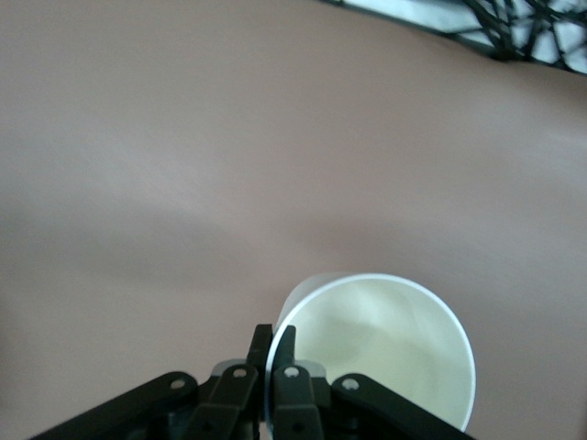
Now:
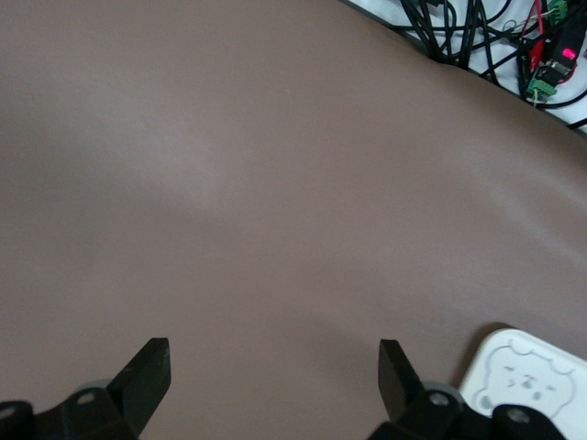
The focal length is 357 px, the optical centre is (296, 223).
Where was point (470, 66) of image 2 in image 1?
[534, 56]
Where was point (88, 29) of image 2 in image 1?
[110, 117]
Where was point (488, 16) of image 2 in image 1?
out of view
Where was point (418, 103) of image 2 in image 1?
[492, 111]
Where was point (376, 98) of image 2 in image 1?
[447, 117]
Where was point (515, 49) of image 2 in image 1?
[581, 28]
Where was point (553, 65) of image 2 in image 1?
out of view
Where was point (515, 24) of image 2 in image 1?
out of view
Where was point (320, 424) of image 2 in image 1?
out of view
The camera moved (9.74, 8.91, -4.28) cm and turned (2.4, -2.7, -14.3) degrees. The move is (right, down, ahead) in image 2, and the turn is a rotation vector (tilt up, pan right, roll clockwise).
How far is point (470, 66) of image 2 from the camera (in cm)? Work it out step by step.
Match in image 1: (534, 56)
Lens distortion: small
Without the rotation = (534, 56) rotated by (-2.4, 2.7, 14.3) degrees = (588, 135)
Shift in x = 588 - 470 = 118 px
Pixels from centre = 588 - 296 = 292 px
Depth = (focal length * move right - pixels from centre * move ahead) / shift = (357 * 9.74 - 292 * (-4.28)) / 118 = (3477.18 - (-1249.76)) / 118 = 4726.94 / 118 = 40.1 cm
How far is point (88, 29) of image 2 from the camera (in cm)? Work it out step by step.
Match in image 1: (110, 117)
Lens distortion: small
Without the rotation = (110, 117) rotated by (-2.4, 2.7, 14.3) degrees = (162, 96)
Shift in x = 162 - 88 = 74 px
Pixels from centre = 162 - 296 = -134 px
Depth = (focal length * move right - pixels from centre * move ahead) / shift = (357 * 9.74 - (-134) * (-4.28)) / 74 = (3477.18 - 573.52) / 74 = 2903.66 / 74 = 39.2 cm
